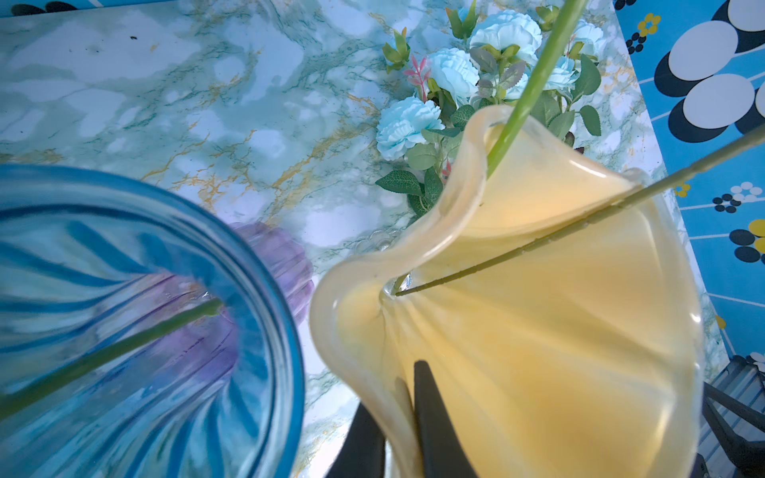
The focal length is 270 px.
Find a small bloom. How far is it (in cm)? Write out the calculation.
Pixel: (412, 115)
Opposite edges: (377, 141), (438, 107)
Span in pixels = √((438 - 377)² + (141 - 107)²) = 70 px
True span ≈ 6.9 cm
Distance from the camera = focal length · true span / span in pixels = 270 · 6.9 / 70 = 26.6 cm
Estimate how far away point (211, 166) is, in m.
0.254
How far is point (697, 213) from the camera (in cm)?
50.4
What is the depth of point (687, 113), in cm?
47.4
